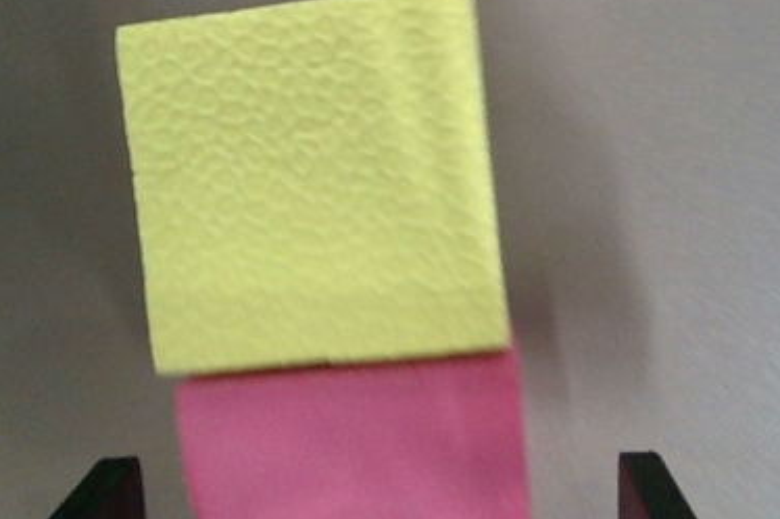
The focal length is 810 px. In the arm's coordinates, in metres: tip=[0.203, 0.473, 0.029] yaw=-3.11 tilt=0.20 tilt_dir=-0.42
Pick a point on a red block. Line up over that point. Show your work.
Red block: pixel (353, 513)
Spot straight below the gripper: (383, 465)
Error right in the image ~ 0.001 m
Error up in the image ~ 0.002 m
Image right, in the arm's axes = (cos(yaw), sin(yaw)) = (cos(-3.11), sin(-3.11)) = (-1.000, -0.032)
Image up, in the arm's axes = (-sin(yaw), cos(yaw)) = (0.032, -1.000)
Move = error right * image right + error up * image up = 0.001 * (-1.000, -0.032) + 0.002 * (0.032, -1.000) = (-0.001, -0.002) m
Goal = tip + move = (0.203, 0.473) + (-0.001, -0.002) = (0.202, 0.471) m
Distance to move = sqrt((-0.001)**2 + (-0.002)**2) = 0.002 m
Lined up to begin with (within 0.02 m)? 0.002 < 0.02, so yes
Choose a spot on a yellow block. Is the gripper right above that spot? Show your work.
Yellow block: pixel (311, 176)
Spot straight below the gripper: (383, 465)
Error right in the image ~ -0.004 m
Error up in the image ~ 0.060 m
Image right, in the arm's axes = (cos(yaw), sin(yaw)) = (cos(-3.11), sin(-3.11)) = (-1.000, -0.032)
Image up, in the arm's axes = (-sin(yaw), cos(yaw)) = (0.032, -1.000)
Move = error right * image right + error up * image up = -0.004 * (-1.000, -0.032) + 0.060 * (0.032, -1.000) = (0.006, -0.060) m
Goal = tip + move = (0.203, 0.473) + (0.006, -0.060) = (0.209, 0.413) m
Distance to move = sqrt(0.006**2 + (-0.060)**2) = 0.060 m
Lined up (within 0.02 m)? 0.060 >= 0.02, so no
